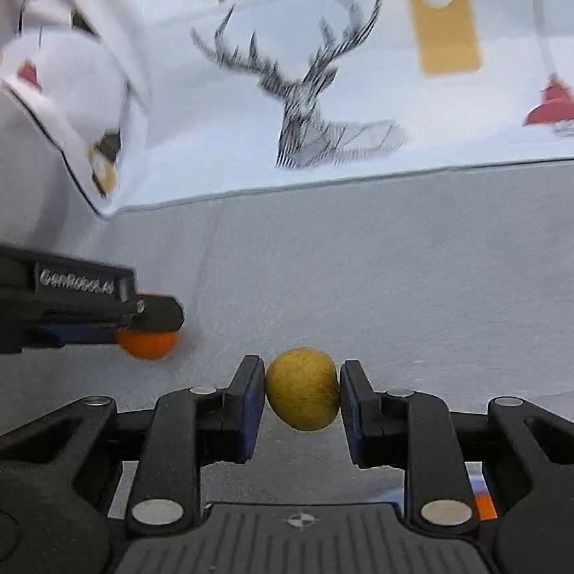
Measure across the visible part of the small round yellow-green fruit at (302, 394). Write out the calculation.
Actual size ~ 2.4 cm
Edge pixels: (299, 347), (305, 430)
Size in the image = sqrt((305 - 299)**2 + (430 - 347)**2) = 83 px
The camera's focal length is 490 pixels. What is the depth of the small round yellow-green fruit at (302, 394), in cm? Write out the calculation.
Depth = focal length * actual size / size in the image = 490 * 2.4 / 83 = 14.2 cm
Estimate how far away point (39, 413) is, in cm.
31.6
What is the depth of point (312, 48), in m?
0.472
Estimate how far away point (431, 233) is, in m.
0.351
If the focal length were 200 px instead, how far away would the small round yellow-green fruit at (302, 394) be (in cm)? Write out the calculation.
Depth = focal length * actual size / size in the image = 200 * 2.4 / 83 = 5.8 cm
